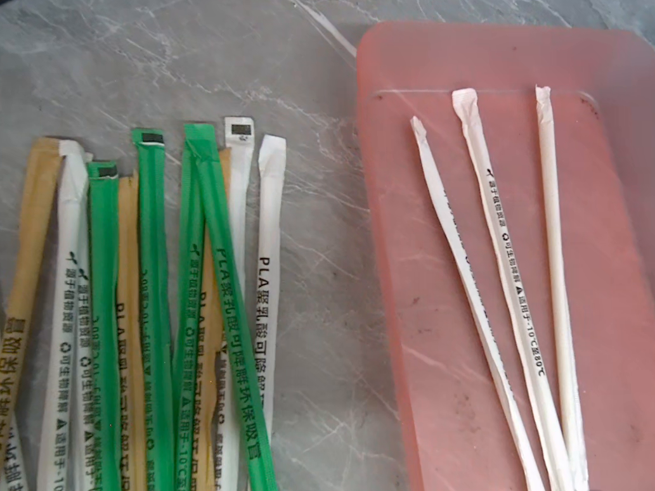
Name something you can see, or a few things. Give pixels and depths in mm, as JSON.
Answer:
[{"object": "pink storage box", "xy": [636, 298], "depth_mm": 235}]

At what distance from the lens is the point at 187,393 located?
0.641 ft

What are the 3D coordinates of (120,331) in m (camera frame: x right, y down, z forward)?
(-0.091, 0.037, 0.201)

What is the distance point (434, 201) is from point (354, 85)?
8.1cm

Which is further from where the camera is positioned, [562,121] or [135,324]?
[562,121]

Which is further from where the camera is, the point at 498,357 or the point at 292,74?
the point at 292,74

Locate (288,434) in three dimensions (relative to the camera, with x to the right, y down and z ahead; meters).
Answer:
(-0.018, 0.084, 0.198)

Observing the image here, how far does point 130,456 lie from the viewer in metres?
0.19

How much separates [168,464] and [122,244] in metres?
0.10

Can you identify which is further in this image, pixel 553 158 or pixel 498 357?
pixel 553 158

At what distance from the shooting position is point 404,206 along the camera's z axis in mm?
236

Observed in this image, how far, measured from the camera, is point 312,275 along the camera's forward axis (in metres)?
0.22

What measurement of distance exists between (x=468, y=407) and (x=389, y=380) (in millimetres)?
43

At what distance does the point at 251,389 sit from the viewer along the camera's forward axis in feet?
0.64

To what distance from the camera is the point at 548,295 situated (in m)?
0.23

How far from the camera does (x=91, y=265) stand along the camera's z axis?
0.690ft

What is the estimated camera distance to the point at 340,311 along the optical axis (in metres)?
0.22

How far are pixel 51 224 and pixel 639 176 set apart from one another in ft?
1.08
